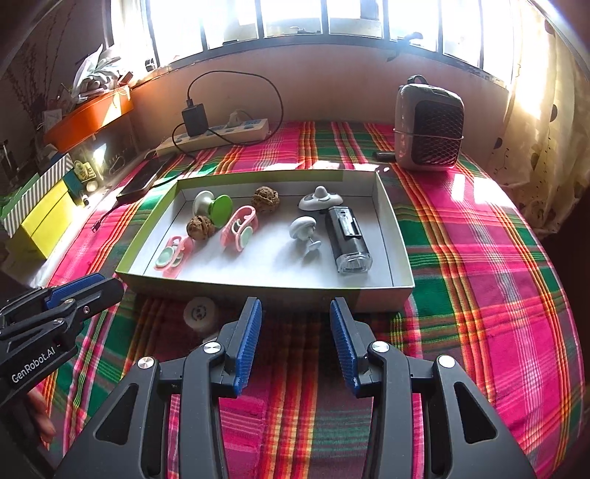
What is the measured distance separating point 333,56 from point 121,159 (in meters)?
0.57

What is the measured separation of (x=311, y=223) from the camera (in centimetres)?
19.7

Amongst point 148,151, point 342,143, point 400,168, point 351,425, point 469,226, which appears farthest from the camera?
point 148,151

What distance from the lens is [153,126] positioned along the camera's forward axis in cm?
47.3

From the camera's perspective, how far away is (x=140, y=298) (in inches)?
7.07

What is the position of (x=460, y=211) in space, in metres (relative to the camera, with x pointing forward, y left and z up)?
(0.229, -0.211, 0.045)

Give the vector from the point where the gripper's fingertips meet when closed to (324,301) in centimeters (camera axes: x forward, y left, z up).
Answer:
(1.6, -1.9, 0.1)

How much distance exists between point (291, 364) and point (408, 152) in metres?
0.29

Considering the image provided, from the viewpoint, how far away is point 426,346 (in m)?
0.13

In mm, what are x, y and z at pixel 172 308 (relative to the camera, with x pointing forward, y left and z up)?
(171, 105, -53)

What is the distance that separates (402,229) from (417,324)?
0.10 m

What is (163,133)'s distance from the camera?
491 mm

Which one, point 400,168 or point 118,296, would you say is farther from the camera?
point 400,168

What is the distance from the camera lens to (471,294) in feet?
0.51

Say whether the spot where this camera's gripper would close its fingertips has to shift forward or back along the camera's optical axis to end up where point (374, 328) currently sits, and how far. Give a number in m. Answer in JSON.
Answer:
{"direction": "forward", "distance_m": 0.020}

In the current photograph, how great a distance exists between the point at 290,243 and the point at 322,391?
13.1cm

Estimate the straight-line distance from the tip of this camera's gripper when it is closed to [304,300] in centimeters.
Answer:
1.8

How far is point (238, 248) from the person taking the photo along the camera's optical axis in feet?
0.65

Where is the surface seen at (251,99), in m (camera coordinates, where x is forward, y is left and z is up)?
(0.443, 0.098, 0.345)

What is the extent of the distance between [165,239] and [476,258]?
338mm

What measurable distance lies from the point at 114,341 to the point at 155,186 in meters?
0.27

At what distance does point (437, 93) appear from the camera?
20.4 centimetres

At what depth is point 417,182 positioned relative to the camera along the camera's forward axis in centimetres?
27.4

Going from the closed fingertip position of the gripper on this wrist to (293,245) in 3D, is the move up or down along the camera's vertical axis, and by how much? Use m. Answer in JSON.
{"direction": "up", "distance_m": 0.038}

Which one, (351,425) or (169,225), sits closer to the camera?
(351,425)

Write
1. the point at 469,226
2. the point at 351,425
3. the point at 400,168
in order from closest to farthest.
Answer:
the point at 351,425
the point at 469,226
the point at 400,168

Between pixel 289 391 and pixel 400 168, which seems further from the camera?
pixel 400 168
